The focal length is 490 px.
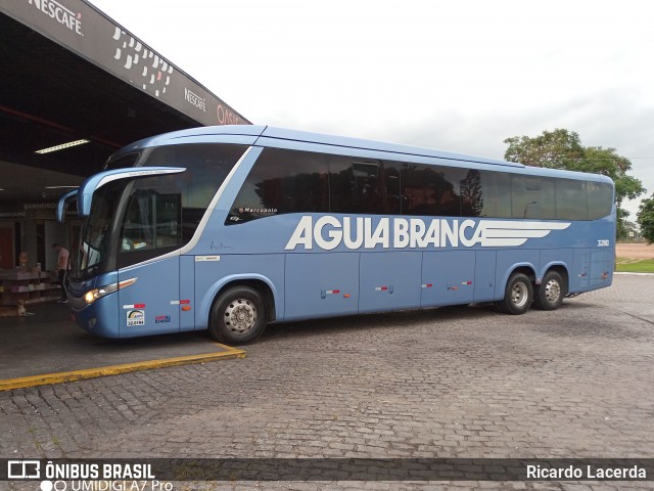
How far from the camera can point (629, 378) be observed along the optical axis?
6.18 metres

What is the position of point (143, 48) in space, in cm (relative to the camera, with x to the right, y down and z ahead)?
(-324, -347, 864)

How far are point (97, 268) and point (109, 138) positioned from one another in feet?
23.8

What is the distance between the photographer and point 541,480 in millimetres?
3578

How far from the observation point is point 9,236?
65.1 ft

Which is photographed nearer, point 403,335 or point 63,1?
point 63,1

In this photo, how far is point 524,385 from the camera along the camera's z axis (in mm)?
5824

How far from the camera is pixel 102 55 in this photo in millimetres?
7621

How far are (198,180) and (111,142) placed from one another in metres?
7.35

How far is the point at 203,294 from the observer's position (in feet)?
25.1

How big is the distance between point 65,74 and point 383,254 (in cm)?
640

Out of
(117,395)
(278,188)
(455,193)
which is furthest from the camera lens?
(455,193)

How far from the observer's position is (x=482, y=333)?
9.20m

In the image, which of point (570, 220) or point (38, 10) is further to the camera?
point (570, 220)

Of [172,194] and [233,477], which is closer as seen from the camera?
[233,477]

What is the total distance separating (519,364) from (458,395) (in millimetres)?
1832

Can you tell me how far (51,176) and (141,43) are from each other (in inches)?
318

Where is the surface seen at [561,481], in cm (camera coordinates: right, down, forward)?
(171, 171, 356)

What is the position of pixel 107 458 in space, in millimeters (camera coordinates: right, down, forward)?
(-1734, 1685, 3871)

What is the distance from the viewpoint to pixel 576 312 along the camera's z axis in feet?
40.2

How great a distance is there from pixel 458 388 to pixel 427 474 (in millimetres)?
2196

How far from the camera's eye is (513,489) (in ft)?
11.3

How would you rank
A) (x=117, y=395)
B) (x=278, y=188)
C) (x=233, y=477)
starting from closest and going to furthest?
1. (x=233, y=477)
2. (x=117, y=395)
3. (x=278, y=188)
